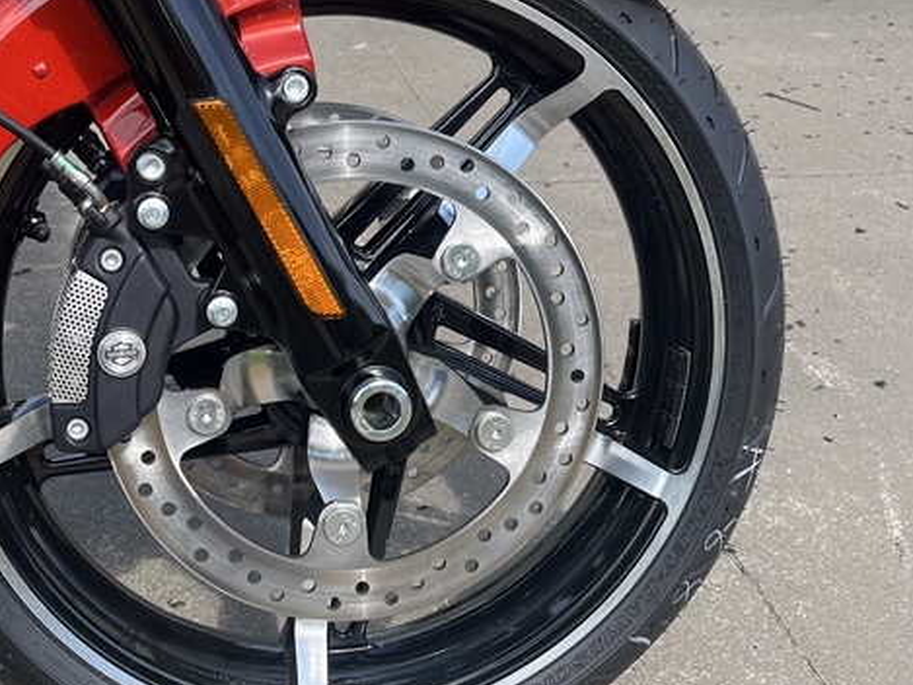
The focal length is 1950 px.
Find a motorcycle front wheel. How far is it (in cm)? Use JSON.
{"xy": [516, 355], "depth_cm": 140.4}
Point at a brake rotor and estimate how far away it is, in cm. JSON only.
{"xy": [450, 403], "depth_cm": 131.4}
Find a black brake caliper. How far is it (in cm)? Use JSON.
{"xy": [117, 335], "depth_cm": 122.9}
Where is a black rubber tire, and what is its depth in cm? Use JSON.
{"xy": [633, 590], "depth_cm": 135.8}
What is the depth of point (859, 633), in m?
1.563
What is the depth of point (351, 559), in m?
1.311
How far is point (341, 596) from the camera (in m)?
1.323
